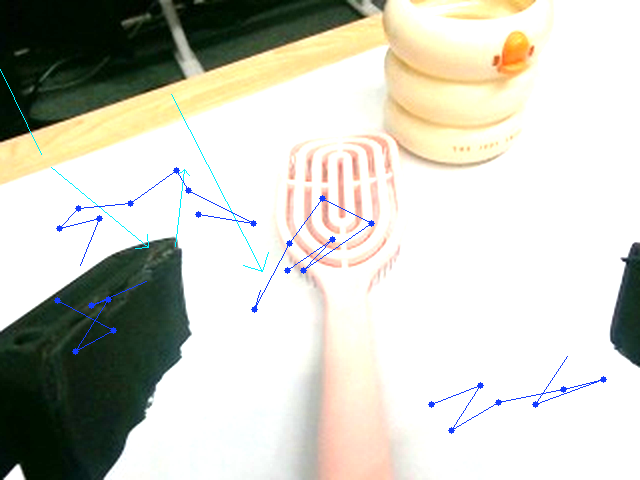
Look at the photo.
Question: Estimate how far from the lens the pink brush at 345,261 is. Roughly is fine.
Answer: 9 inches

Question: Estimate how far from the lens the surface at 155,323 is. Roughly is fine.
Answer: 3 inches

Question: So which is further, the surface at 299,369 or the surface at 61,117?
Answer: The surface at 61,117

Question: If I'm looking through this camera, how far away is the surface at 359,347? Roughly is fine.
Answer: 8 inches

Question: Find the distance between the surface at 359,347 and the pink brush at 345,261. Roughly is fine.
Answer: 2 inches

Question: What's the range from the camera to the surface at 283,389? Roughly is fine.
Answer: 8 inches

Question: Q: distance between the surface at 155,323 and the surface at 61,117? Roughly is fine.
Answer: 68 inches

